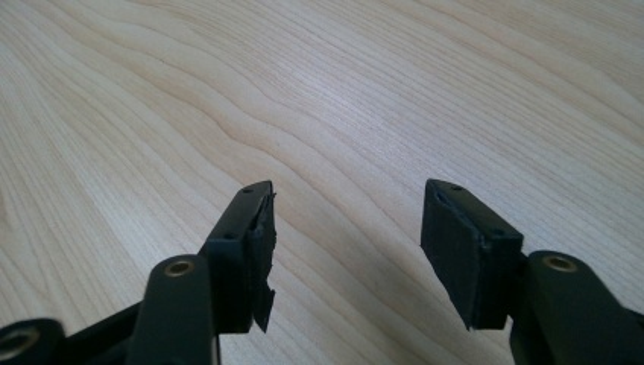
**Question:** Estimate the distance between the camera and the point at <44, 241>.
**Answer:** 0.154 meters

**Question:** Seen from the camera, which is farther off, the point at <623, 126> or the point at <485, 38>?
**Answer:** the point at <485, 38>

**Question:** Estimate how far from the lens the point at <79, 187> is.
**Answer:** 0.162 meters

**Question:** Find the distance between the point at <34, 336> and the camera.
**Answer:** 0.052 meters

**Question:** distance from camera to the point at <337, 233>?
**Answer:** 0.135 meters

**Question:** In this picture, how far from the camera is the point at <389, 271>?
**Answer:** 0.128 meters

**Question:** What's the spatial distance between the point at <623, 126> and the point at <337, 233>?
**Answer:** 0.125 meters

